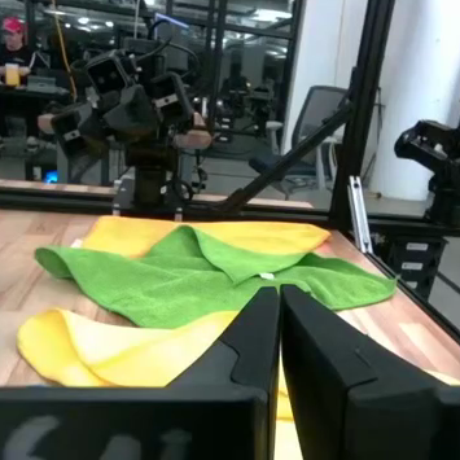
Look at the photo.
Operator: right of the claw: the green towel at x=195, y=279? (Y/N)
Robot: N
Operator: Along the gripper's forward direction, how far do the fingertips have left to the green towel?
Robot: 36.5 cm
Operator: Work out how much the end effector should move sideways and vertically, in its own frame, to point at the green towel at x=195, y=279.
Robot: left: 6.3 cm; down: 17.5 cm
